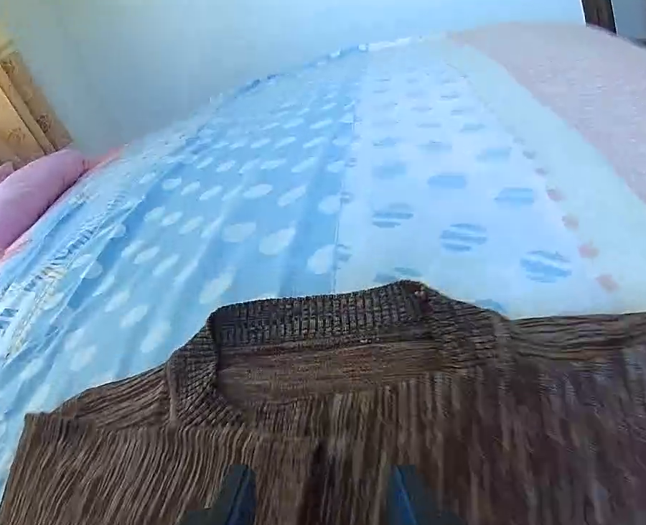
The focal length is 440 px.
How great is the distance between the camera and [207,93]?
2073mm

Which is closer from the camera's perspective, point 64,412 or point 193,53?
point 64,412

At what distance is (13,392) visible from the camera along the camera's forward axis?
0.327m

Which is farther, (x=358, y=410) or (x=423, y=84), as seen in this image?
(x=423, y=84)

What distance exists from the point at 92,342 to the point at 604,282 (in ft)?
1.249

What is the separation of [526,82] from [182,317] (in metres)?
0.498

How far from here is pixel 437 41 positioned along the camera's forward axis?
3.088ft

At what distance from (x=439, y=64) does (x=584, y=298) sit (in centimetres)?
61.1

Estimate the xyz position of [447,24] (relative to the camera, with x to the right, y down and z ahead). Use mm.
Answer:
(559, -1138, 1781)

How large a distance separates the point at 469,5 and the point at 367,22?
47.6cm

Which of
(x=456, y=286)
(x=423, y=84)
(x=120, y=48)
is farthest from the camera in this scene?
(x=120, y=48)

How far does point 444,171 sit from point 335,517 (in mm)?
278

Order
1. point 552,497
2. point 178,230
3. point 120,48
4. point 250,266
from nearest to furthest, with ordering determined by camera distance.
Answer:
point 552,497
point 250,266
point 178,230
point 120,48

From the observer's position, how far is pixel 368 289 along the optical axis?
23.4 centimetres

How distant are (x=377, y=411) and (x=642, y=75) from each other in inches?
24.08

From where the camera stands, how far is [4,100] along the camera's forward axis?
1330 millimetres

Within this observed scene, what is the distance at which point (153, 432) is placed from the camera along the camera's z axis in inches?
8.39

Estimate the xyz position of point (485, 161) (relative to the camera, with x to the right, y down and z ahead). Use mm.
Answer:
(130, -87, 338)

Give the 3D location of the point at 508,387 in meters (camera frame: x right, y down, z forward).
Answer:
(0.074, 0.046, 0.158)

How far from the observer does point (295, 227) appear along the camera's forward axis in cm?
34.3

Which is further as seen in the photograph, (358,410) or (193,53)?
(193,53)

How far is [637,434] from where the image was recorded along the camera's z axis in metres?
0.119

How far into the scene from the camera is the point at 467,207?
0.954 ft
